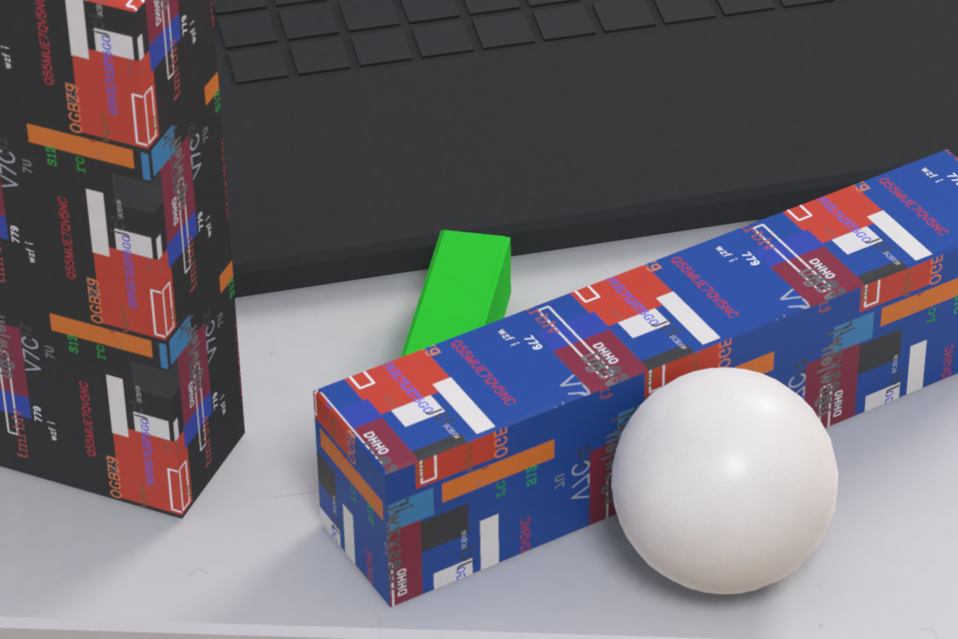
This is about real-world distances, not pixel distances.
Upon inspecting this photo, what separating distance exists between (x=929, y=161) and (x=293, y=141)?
0.626 feet

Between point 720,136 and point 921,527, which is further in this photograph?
point 720,136

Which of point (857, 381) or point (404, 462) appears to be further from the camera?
point (857, 381)

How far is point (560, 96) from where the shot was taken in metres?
1.012

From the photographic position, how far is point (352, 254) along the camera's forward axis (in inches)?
37.69

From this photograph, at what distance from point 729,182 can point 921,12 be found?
10.7 centimetres

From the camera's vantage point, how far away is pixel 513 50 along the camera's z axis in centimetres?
103.1

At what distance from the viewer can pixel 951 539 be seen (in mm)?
878

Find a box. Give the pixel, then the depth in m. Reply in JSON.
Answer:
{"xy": [582, 363], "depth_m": 0.863}

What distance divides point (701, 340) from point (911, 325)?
0.228 ft

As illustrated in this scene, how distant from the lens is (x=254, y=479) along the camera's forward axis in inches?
35.42

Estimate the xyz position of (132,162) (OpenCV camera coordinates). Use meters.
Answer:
(-0.083, -0.038, 0.816)

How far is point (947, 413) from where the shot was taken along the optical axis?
36.09 inches

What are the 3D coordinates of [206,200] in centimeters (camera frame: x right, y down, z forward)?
(-6.8, -3.0, 85.1)

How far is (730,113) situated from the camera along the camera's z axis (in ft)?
3.296

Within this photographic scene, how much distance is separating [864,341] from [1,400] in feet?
0.747

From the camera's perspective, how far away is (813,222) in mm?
907

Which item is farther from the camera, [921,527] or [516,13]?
[516,13]
